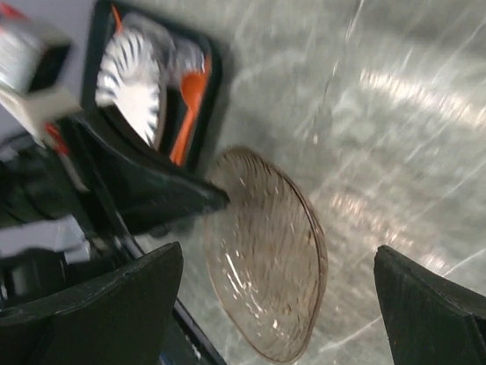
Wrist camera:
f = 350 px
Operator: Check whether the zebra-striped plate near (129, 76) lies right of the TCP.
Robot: no
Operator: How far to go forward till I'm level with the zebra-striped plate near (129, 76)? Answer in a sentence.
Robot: Along the gripper's pointing direction, the zebra-striped plate near (129, 76) lies ahead of the fingertips by 36.5 cm.
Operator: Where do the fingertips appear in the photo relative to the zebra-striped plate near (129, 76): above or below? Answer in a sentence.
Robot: In the photo, the fingertips are below the zebra-striped plate near (129, 76).
